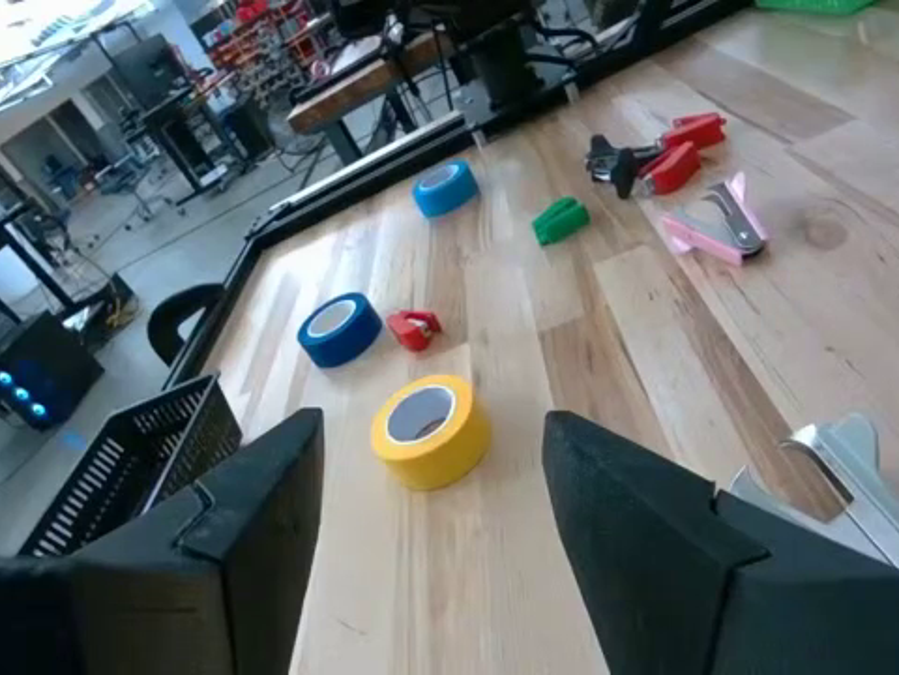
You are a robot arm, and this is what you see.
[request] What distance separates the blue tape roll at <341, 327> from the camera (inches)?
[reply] The depth is 17.6 in.
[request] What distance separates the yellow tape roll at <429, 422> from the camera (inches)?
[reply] The depth is 12.6 in.
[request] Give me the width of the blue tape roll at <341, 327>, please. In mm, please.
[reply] Around 58 mm across.
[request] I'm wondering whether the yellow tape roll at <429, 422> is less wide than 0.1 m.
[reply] yes
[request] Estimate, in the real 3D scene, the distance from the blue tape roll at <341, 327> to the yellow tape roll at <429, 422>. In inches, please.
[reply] roughly 5.9 in
